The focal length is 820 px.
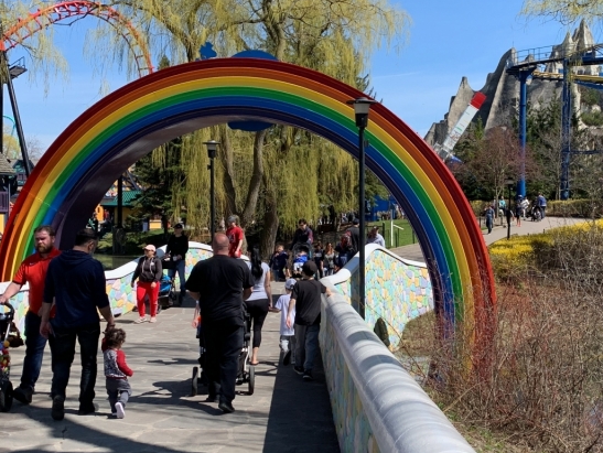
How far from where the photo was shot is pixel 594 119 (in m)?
63.5

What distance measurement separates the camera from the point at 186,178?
26032 mm

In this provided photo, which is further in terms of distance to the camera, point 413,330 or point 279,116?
point 413,330

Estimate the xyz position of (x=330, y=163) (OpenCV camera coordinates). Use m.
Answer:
(0.91, -1.96, 25.62)

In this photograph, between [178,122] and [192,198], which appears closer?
[178,122]

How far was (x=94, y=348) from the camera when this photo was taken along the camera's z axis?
7.05m

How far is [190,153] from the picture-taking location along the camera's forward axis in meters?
24.7

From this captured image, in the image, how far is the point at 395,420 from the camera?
3071 mm

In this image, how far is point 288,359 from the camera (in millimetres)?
10099

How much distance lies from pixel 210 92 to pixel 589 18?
454 inches

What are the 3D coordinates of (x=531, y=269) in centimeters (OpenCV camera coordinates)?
(435, 81, 1516)

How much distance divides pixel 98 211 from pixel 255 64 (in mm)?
34897

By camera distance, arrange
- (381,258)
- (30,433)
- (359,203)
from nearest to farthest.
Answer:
(30,433), (359,203), (381,258)

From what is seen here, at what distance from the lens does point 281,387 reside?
8.71 metres

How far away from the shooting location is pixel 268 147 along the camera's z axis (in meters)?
26.1

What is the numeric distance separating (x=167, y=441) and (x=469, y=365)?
11.0 feet

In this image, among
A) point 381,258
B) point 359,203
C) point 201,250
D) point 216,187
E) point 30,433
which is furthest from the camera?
point 216,187

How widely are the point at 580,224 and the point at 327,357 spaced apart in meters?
8.22

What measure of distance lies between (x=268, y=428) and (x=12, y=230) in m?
6.84

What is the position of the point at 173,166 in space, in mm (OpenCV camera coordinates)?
(-4395, -2064, 29092)

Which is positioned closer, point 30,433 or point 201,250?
point 30,433

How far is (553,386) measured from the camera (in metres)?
7.44

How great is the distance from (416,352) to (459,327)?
6.57 ft
